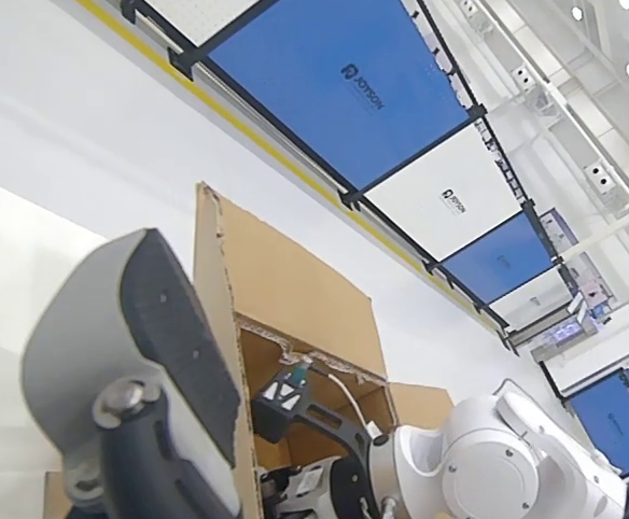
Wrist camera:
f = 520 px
<question>is the point at (263,82) behind the point at (610,348) depth-wise</question>
<answer>no</answer>
<question>Is the point at (227,104) nearer the camera than the point at (484,151), or is it the reverse?</question>
<answer>The point at (227,104) and the point at (484,151) differ in depth, and the closer of them is the point at (227,104).</answer>
<question>Which is further into the scene, the point at (58,157) or the point at (273,387)?</question>
<answer>Given the point at (58,157) and the point at (273,387), the farther one from the lens is the point at (58,157).</answer>
<question>Based on this photo, what's the distance between the point at (361,108) and the point at (484,151)? Report lengths in meters.</question>
<answer>The Euclidean distance from the point at (361,108) to the point at (484,151) measures 1.01 metres.</answer>
